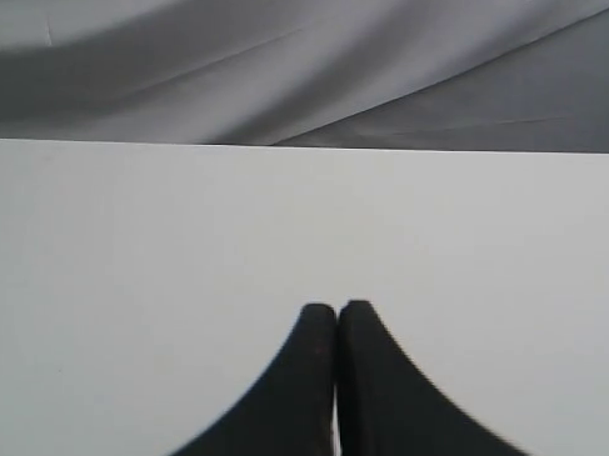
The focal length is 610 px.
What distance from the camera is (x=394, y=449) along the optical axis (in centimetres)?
6.8

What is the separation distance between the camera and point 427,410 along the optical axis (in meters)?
0.077

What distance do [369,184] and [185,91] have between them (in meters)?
0.657

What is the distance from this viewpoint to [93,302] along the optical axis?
1.578 feet

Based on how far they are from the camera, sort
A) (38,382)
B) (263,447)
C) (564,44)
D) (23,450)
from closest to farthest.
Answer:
(263,447), (23,450), (38,382), (564,44)

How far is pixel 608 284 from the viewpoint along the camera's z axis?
0.453 meters

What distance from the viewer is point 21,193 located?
652mm

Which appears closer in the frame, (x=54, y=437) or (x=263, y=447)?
(x=263, y=447)

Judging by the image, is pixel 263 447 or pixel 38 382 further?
pixel 38 382

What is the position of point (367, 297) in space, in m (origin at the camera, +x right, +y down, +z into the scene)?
(0.047, 0.052, 0.459)

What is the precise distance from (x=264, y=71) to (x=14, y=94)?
18.48 inches

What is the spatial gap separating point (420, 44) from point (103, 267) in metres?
0.779

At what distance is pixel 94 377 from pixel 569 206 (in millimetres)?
421

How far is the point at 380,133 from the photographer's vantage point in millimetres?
1206

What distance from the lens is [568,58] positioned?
1.100 m

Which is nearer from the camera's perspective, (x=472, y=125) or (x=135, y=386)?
(x=135, y=386)

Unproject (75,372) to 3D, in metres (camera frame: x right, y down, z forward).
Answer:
(-0.149, 0.095, 0.417)

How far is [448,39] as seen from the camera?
1.091 metres

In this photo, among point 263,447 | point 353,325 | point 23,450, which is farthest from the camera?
point 23,450

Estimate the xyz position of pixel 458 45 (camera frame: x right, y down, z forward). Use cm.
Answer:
(27.8, -33.0, 109.6)

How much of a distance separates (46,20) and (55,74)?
9.6cm

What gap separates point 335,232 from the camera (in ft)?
1.784

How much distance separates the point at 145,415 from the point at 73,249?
22.3cm
